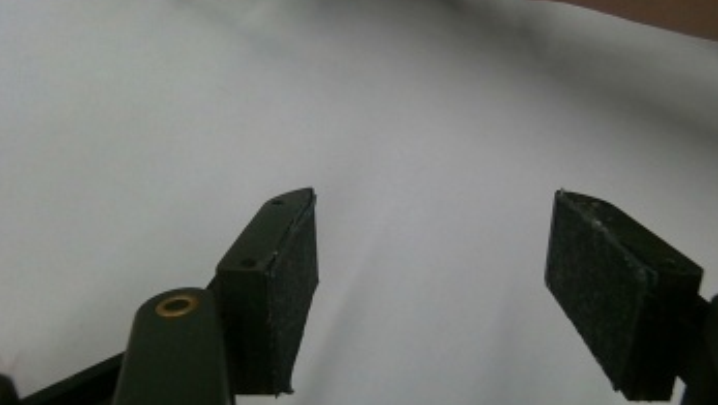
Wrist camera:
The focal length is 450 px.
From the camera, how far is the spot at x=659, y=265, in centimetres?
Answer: About 6.9 cm
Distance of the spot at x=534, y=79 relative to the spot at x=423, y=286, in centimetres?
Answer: About 14.4 cm
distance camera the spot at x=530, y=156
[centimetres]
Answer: About 22.2 cm
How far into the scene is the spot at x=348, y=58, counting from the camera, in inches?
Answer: About 9.1 in
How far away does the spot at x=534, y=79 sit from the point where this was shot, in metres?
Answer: About 0.249 m
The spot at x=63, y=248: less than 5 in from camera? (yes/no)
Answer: No
